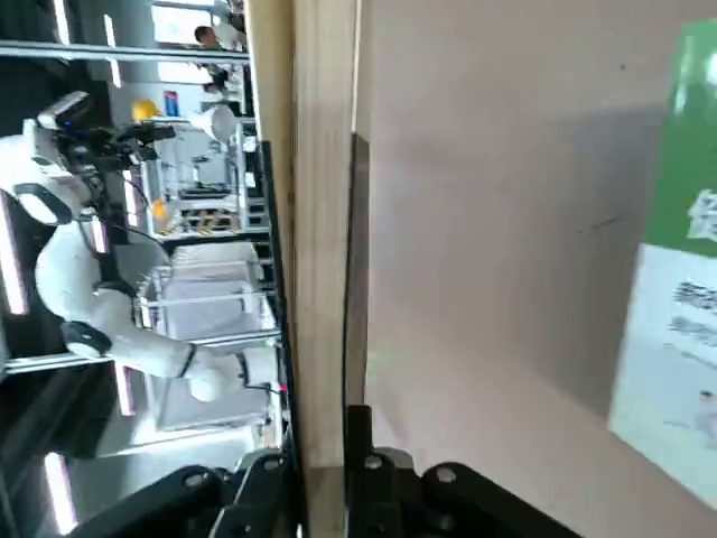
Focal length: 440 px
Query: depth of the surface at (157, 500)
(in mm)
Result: Approx. 97 mm.
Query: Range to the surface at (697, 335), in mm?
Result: Approx. 225 mm.
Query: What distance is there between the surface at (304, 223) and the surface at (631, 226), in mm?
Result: Approx. 291 mm.
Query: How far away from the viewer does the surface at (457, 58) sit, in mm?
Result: Approx. 498 mm.
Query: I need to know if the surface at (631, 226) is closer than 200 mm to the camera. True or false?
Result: False.
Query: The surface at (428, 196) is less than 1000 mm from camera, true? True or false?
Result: True.
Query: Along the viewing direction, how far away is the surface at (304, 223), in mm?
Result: Approx. 93 mm.
